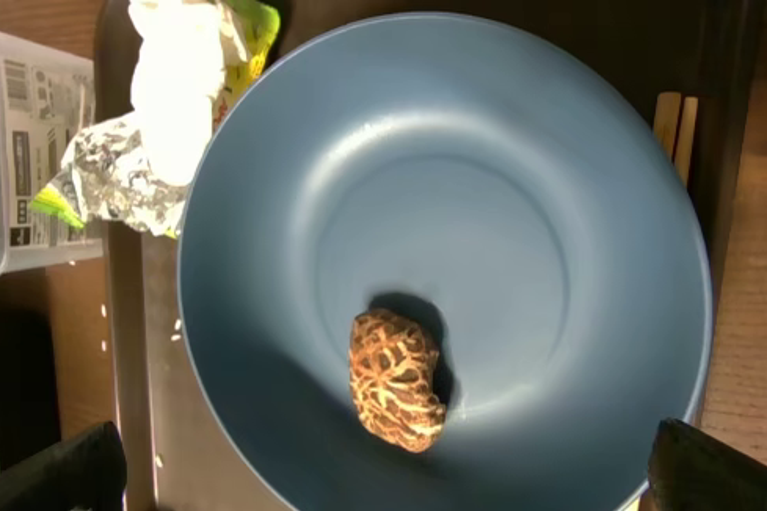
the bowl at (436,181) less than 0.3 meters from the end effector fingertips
Yes.

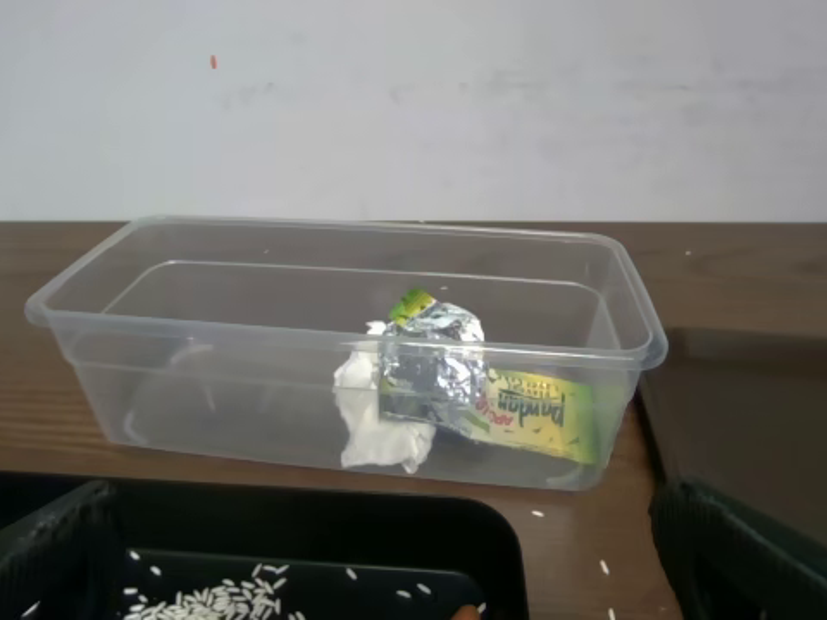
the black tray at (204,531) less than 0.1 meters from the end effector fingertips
No.

